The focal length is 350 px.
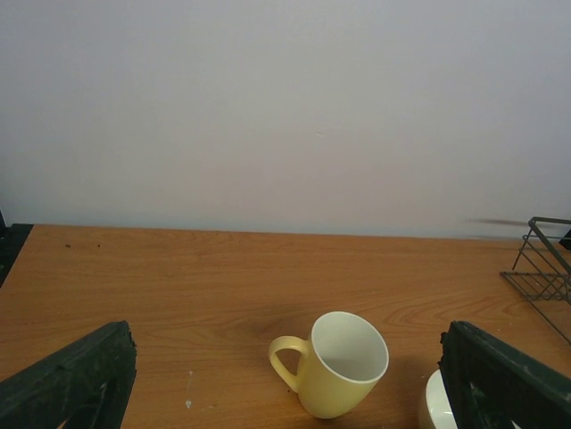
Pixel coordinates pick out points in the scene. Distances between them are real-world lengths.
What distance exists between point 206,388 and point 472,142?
0.578m

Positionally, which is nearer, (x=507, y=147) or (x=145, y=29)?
(x=145, y=29)

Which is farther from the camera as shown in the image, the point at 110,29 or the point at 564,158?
the point at 564,158

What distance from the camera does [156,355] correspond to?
40.1 cm

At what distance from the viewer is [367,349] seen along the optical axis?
14.63 inches

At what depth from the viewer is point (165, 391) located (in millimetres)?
371

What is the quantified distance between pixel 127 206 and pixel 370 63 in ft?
1.390

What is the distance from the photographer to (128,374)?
0.092 meters

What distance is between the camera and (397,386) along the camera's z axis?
438mm

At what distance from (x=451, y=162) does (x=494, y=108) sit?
0.109 meters

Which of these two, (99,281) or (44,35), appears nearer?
(44,35)

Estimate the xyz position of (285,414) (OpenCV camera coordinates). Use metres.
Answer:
(0.004, 0.218, 0.381)

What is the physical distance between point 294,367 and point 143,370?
176 millimetres

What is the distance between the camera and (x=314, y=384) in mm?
346

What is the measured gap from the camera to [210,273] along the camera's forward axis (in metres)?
0.521

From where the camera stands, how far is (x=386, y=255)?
2.149ft

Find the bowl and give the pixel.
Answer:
[430, 407]

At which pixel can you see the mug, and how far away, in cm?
(343, 365), 39.0 cm

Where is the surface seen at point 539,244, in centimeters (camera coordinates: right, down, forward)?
(61.3, 6.9, 82.5)
